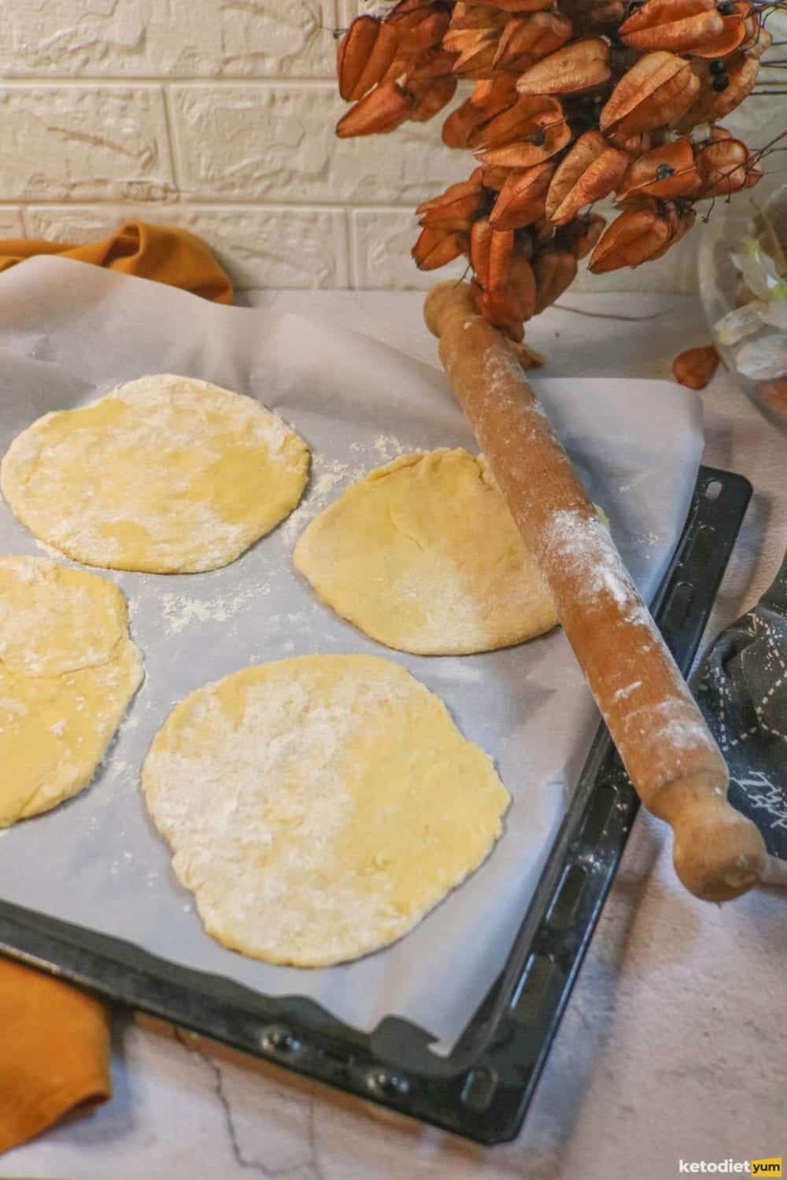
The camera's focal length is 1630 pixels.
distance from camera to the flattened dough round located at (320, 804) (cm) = 74.0
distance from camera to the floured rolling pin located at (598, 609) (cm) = 75.9
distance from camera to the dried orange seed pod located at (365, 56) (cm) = 84.5
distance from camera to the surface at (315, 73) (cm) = 101.8
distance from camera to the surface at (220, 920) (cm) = 69.3
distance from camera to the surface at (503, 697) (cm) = 79.5
